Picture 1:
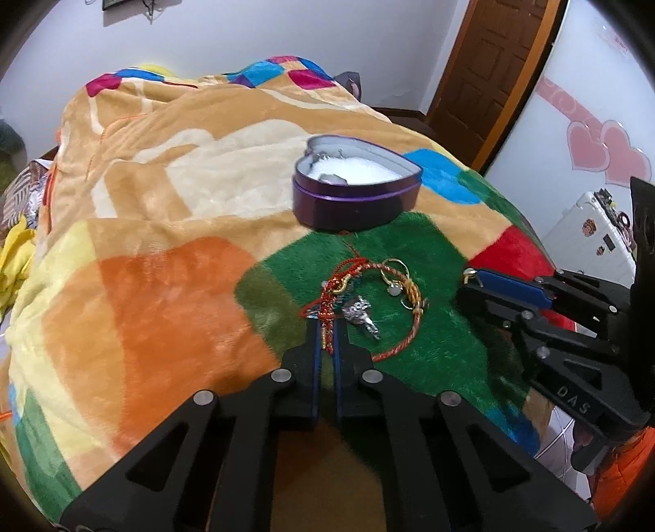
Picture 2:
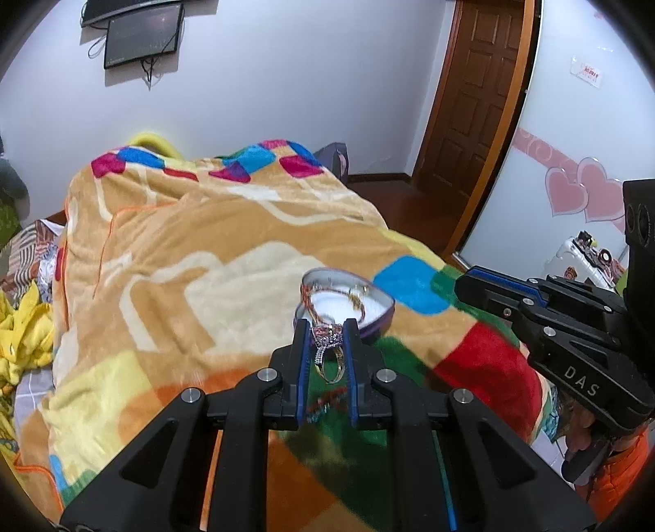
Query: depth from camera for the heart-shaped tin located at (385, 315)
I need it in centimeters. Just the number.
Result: 23.0
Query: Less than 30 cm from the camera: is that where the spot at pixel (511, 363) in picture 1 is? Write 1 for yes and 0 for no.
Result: 1
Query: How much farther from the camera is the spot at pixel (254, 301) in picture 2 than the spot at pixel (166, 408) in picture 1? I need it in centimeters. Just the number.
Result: 19.9
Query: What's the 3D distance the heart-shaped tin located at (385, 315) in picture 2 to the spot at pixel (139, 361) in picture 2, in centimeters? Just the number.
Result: 22.5
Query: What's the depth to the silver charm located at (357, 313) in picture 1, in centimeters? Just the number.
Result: 13.5
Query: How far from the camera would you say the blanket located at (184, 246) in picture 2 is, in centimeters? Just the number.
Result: 29.1
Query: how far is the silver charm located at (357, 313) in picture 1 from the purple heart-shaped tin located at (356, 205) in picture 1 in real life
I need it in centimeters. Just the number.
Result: 6.7
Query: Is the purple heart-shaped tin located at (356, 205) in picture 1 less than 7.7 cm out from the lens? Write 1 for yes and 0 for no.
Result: 0
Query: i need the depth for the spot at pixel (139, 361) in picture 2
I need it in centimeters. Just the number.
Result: 15.1
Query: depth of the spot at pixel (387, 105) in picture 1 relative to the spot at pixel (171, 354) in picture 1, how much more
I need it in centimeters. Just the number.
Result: 162.7
